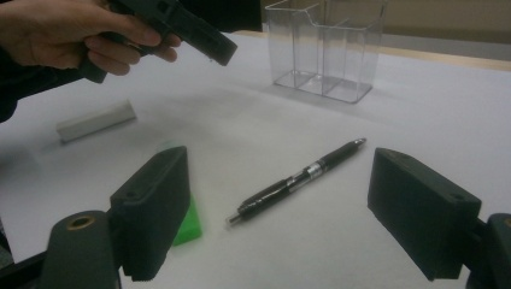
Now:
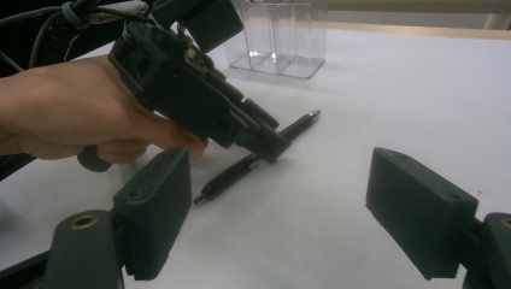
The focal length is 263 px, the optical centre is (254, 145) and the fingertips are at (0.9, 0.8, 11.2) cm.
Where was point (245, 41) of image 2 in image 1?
[292, 59]
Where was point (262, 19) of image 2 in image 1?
[312, 39]
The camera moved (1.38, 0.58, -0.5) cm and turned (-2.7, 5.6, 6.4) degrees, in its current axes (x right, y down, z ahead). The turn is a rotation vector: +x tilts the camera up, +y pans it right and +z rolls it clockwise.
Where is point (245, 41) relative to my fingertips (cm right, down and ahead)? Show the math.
Same point in image 1: (292, 59)
Lens distortion: small
Corrected for the turn = (292, 59) rotated by (2.7, -5.6, -6.4) degrees = (256, 43)
Disparity in x = 256 - 245 = 11 px
Pixels from centre = 256 - 254 = 2 px
Depth = (focal length * move right - pixels from centre * move ahead) / disparity = (263 * 1.38 - 2 * (-0.5)) / 11 = (362.94 - (-1)) / 11 = 363.94 / 11 = 33.1 cm
Right of the camera = (x - centre x) * depth / focal length = (245 - 254) * 33.1 / 263 = -1.1 cm
Down from the camera = (y - centre y) * depth / focal length = (41 - 145) * 33.1 / 263 = -13.1 cm
From the fingertips = (right, down, depth) - fingertips = (-1.1, -13.1, 33.1) - (0.9, 0.8, 11.2) = (-2.0, -13.9, 21.9) cm
Would closing now pinch that exact spot? no
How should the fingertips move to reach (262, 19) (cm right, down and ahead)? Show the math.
Same point in image 1: (312, 39)
Lens distortion: small
Corrected for the turn = (312, 39) rotated by (2.7, -5.6, -6.4) degrees = (274, 22)
Disparity in x = 274 - 262 = 12 px
Pixels from centre = 274 - 254 = 20 px
Depth = (focal length * move right - pixels from centre * move ahead) / disparity = (263 * 1.38 - 20 * (-0.5)) / 12 = (362.94 - (-10)) / 12 = 372.94 / 12 = 31.1 cm
Right of the camera = (x - centre x) * depth / focal length = (262 - 254) * 31.1 / 263 = 0.9 cm
Down from the camera = (y - centre y) * depth / focal length = (19 - 145) * 31.1 / 263 = -14.9 cm
From the fingertips = (right, down, depth) - fingertips = (0.9, -14.9, 31.1) - (0.9, 0.8, 11.2) = (0.0, -15.7, 19.9) cm
Would closing now pinch that exact spot? no
